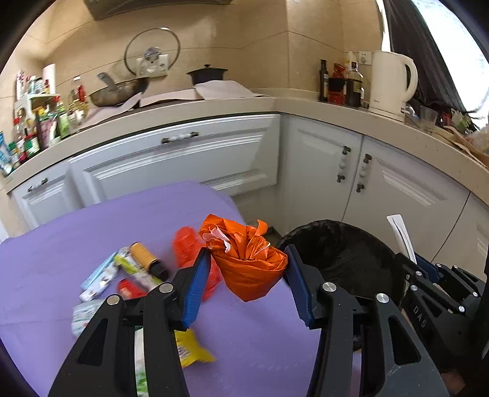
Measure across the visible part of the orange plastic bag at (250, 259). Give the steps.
Actual size ≈ 5.0 cm
Opposite edges: (229, 219), (268, 291)
Size in pixels = sqrt((268 - 229)^2 + (291 - 219)^2) = 82 px
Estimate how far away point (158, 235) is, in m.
0.27
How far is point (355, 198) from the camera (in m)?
0.51
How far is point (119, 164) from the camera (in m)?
0.48
